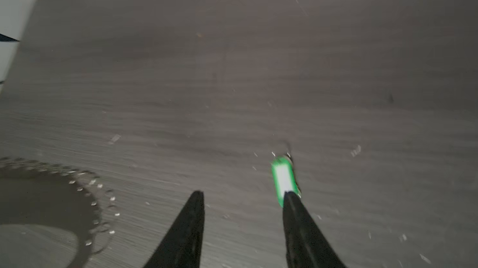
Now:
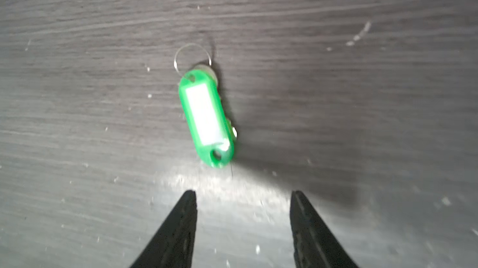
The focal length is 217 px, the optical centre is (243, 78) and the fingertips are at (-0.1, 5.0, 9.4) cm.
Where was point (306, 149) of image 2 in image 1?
[335, 204]
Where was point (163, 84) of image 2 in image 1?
[263, 163]
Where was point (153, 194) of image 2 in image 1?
[248, 227]
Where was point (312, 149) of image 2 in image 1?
[338, 205]
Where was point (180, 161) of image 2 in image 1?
[266, 206]
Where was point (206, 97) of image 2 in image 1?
[286, 171]
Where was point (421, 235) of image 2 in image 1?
[394, 257]
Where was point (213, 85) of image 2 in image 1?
[290, 166]
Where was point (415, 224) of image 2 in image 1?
[391, 251]
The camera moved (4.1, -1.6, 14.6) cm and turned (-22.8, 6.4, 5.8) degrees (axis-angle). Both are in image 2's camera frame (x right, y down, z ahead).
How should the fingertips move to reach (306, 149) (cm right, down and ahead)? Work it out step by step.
Same point in image 1: (335, 204)
Lens distortion: small, but non-square pixels can throw off triangulation
Depth by eye ~ 10.2 cm
Right of the camera ~ 2.9 cm
Down from the camera ~ 3.2 cm
From the fingertips = (right, down, depth) - fingertips = (2.9, 3.2, 10.2) - (-0.1, 5.0, 9.4) = (3.0, -1.8, 0.8) cm
Would closing now pinch that exact spot? maybe
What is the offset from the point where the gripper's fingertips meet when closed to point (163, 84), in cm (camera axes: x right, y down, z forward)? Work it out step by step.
Same point in image 1: (263, 163)
Lens distortion: small
With the camera's turn undone = (263, 163) rotated by (22.8, -6.4, -5.8) degrees = (242, 71)
Parallax in x = 242 - 163 = 79 px
Pixels from centre = 242 - 243 = -1 px
Depth = (focal length * move right - pixels from centre * move ahead) / parallax = (217 * 4.1 - (-1) * 14.6) / 79 = (889.7 - (-14.6)) / 79 = 904.3 / 79 = 11.4 cm
Right of the camera = (x - centre x) * depth / focal length = (163 - 243) * 11.4 / 217 = -4.2 cm
Down from the camera = (y - centre y) * depth / focal length = (84 - 78) * 11.4 / 217 = 0.3 cm
From the fingertips = (right, down, depth) - fingertips = (-4.2, 0.3, 11.4) - (-0.1, 5.0, 9.4) = (-4.1, -4.7, 2.0) cm
Would closing now pinch that exact spot? no
